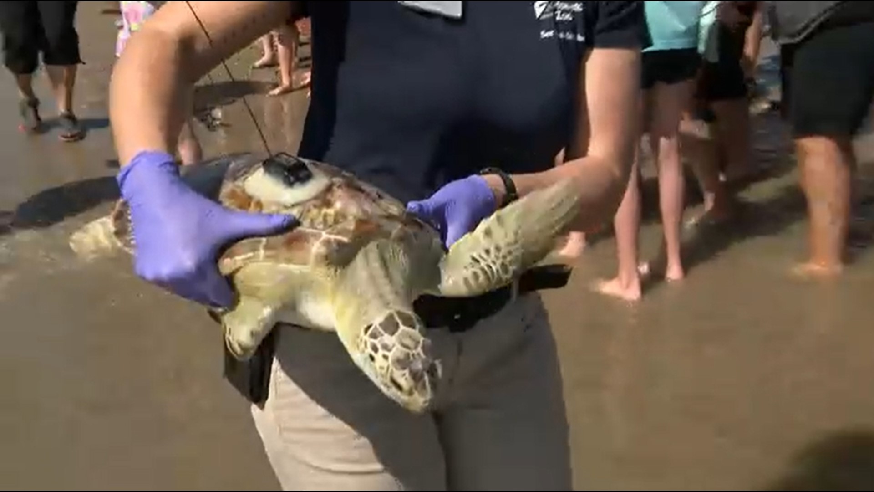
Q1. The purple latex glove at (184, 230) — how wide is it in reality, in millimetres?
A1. 107 mm

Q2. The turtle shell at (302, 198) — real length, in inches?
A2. 13.2 in

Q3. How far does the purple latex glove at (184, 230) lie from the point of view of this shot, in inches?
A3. 79.0 in

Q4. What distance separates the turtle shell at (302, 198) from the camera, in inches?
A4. 80.2 in

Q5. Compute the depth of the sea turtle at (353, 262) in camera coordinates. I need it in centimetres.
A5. 201.1 cm

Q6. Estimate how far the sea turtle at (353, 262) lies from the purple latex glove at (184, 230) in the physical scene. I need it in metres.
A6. 0.176 m

